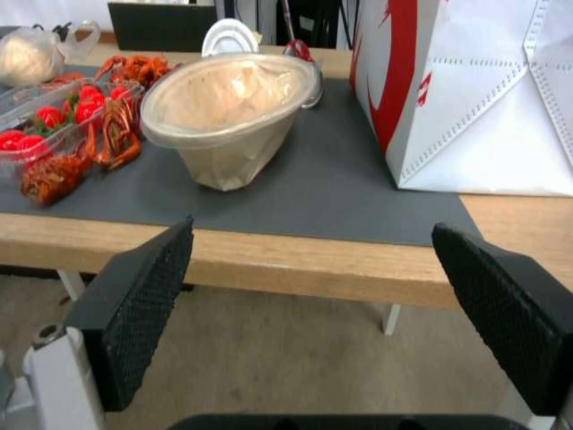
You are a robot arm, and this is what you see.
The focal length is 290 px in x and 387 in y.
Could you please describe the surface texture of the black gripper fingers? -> Their inner faces have a fine, bumpy texture.
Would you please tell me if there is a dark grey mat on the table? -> Yes, a dark grey mat covers part of the wooden tabletop.
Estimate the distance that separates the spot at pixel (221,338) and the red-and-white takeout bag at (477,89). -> The distance is about 102.8 cm.
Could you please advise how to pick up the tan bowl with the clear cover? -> Gently, keeping it level
